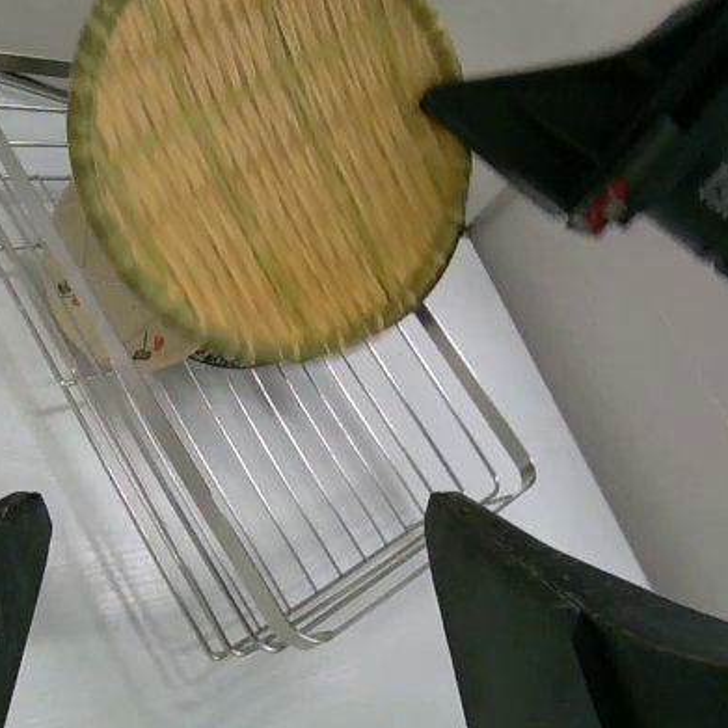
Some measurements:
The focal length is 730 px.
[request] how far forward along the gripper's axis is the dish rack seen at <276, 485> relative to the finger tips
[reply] 9.1 in
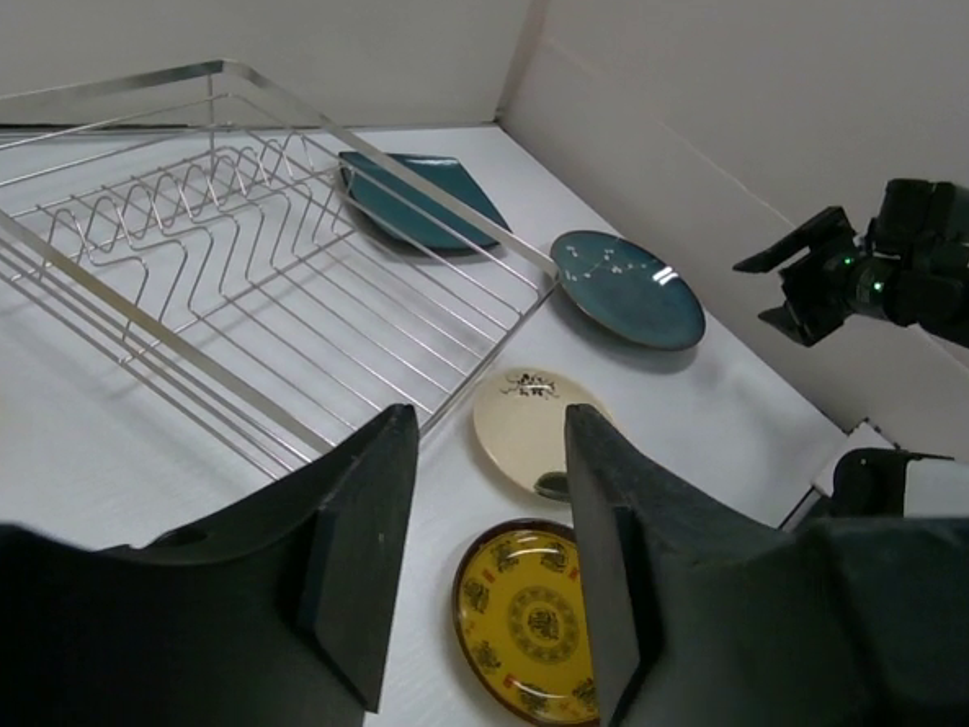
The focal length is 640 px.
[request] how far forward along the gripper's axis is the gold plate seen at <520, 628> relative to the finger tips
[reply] 1.7 in
